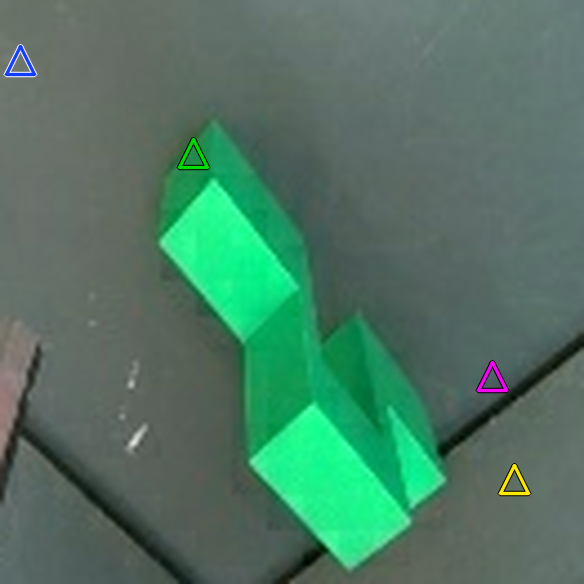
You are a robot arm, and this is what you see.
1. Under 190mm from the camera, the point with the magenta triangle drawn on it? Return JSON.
{"answer": false}
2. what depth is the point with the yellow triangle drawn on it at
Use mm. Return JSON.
{"answer_mm": 360}
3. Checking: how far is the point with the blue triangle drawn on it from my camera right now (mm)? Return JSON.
{"answer_mm": 280}
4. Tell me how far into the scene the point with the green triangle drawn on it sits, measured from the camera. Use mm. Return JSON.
{"answer_mm": 293}
